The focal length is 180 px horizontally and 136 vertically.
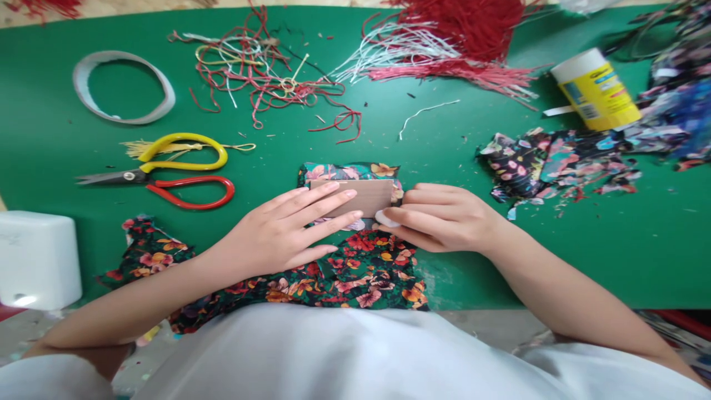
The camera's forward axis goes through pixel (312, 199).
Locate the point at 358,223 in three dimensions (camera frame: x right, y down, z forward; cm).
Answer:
(5.2, 3.6, 20.1)

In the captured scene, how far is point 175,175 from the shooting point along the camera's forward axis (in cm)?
19.0

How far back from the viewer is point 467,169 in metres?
0.188

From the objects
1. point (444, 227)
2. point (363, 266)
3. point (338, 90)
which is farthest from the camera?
point (363, 266)

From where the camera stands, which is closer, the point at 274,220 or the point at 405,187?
the point at 274,220

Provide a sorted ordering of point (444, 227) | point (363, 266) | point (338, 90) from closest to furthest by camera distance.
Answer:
point (444, 227) < point (338, 90) < point (363, 266)

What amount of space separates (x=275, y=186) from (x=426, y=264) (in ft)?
0.717

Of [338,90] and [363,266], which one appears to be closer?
[338,90]

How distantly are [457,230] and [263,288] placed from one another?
8.82 inches

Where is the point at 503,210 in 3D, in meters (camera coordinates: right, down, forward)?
(0.214, 0.016, 0.199)

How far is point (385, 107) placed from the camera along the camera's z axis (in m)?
0.172

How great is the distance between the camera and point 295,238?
6.50 inches

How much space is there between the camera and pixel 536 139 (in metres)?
0.180

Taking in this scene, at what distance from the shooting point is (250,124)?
0.583 feet

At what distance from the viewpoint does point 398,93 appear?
6.67 inches

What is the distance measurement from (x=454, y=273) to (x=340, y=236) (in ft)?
0.509

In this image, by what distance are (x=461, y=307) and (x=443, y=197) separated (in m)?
0.221

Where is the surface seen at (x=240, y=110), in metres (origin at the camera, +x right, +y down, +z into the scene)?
(-0.072, -0.116, 0.174)

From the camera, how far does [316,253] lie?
19.1 cm

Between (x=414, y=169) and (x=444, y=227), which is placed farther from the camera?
(x=414, y=169)

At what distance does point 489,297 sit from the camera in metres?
0.228

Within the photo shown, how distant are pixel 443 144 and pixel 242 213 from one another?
9.28 inches

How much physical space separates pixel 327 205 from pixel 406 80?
0.567 feet
